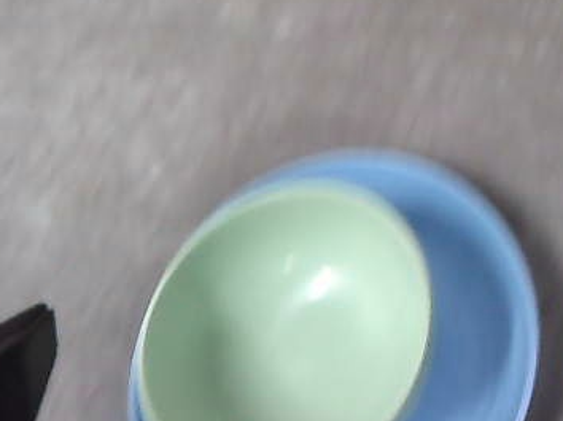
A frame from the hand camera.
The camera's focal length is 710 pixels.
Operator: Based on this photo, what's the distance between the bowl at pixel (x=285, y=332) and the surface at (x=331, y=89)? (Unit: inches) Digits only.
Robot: 6.3
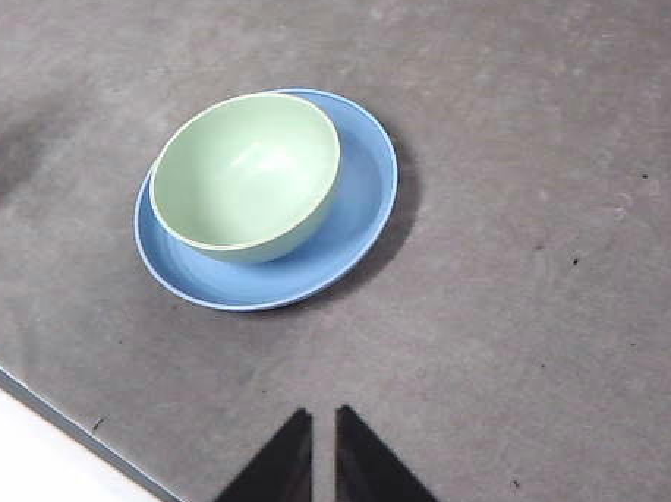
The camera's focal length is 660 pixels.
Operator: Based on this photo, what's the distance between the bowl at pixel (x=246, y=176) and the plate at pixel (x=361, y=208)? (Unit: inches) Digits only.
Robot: 3.7
